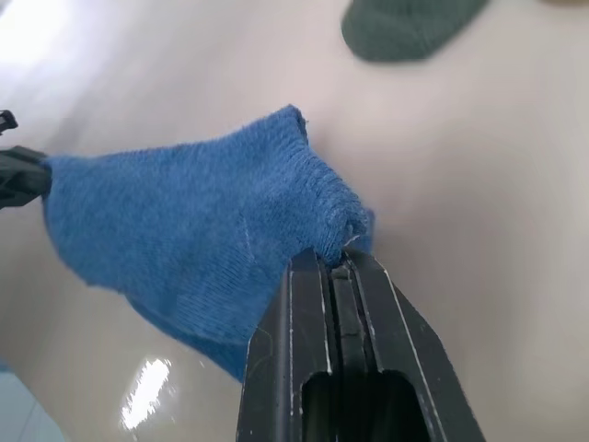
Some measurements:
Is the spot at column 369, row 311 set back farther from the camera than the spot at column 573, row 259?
no
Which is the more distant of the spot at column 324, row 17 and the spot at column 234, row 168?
the spot at column 324, row 17
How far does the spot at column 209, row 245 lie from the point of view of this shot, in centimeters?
13.0 cm
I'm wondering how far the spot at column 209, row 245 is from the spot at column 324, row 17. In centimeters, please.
18.3 cm
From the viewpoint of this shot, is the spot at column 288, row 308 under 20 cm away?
yes
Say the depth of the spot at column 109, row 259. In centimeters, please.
15.3 cm
